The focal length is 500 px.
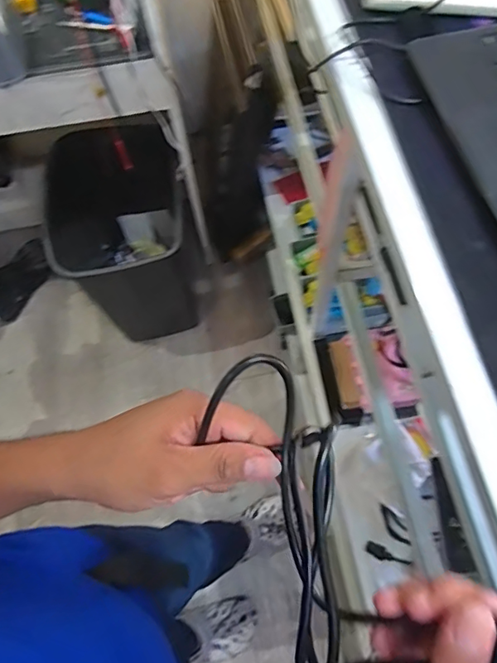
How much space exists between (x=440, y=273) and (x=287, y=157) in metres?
1.021

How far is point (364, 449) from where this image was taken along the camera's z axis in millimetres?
1076

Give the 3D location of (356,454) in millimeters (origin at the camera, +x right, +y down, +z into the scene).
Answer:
(231, 259, 1078)

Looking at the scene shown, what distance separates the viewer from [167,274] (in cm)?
161.8

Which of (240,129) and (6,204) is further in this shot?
(6,204)

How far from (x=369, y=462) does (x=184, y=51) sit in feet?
3.871

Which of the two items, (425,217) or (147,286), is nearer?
(425,217)

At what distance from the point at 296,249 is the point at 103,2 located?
2.094 feet

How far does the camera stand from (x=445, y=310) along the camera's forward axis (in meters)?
0.400

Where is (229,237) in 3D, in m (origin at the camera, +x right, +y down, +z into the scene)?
(-0.057, -0.297, 1.562)

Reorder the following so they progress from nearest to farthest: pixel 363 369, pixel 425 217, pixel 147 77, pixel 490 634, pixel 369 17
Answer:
pixel 490 634, pixel 425 217, pixel 369 17, pixel 147 77, pixel 363 369

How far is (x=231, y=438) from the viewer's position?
32.6cm

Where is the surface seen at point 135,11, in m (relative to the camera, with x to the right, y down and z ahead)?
(-0.197, -0.560, 0.855)

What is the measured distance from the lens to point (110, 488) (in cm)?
31.3

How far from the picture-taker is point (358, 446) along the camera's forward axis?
3.556 ft

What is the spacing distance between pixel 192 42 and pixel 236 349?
870 millimetres

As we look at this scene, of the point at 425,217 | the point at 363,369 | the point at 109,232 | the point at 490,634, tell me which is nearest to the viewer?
the point at 490,634

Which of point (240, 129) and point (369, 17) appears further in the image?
point (240, 129)

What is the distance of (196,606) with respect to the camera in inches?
48.94

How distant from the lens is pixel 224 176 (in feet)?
4.170

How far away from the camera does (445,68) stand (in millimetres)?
470

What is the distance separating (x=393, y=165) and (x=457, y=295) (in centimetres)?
14.0

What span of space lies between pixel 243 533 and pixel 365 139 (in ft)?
3.319
